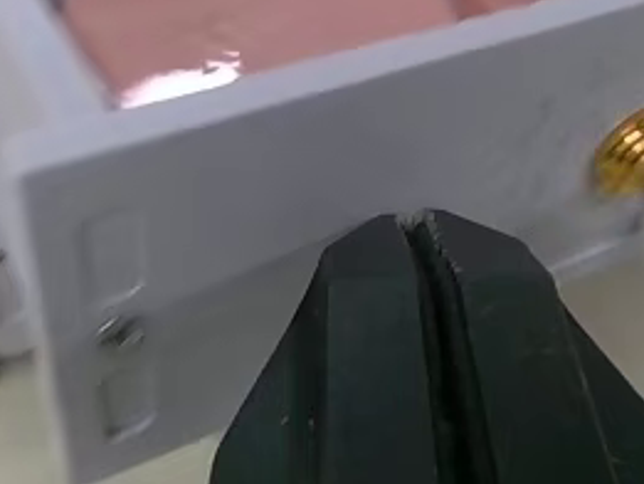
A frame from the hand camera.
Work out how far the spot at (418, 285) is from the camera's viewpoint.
0.080 m
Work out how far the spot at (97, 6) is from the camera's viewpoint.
0.124 m
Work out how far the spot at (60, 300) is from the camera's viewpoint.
0.089 m
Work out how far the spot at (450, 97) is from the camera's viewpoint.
0.095 m
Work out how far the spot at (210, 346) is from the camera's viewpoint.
0.103 m
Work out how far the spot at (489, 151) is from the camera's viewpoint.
0.104 m
